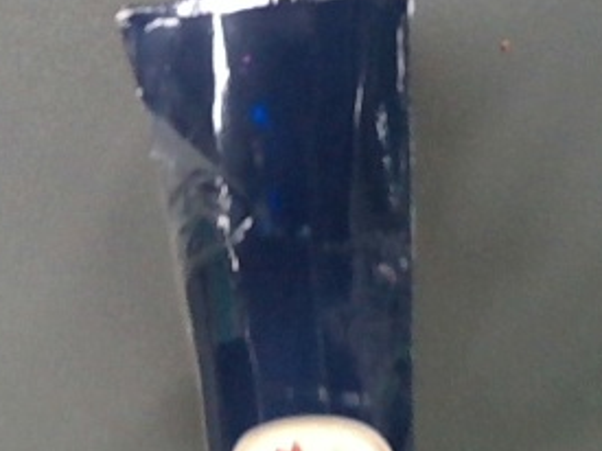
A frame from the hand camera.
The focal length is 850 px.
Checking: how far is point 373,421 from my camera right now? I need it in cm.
Approximately 14.1 centimeters.
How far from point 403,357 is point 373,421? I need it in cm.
Around 1.2 centimeters, point to point.
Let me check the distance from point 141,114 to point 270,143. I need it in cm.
I get 8.6 centimeters.
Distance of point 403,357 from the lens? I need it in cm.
14.5 centimeters, roughly.
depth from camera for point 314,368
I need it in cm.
Somewhere near 13.8 centimeters.
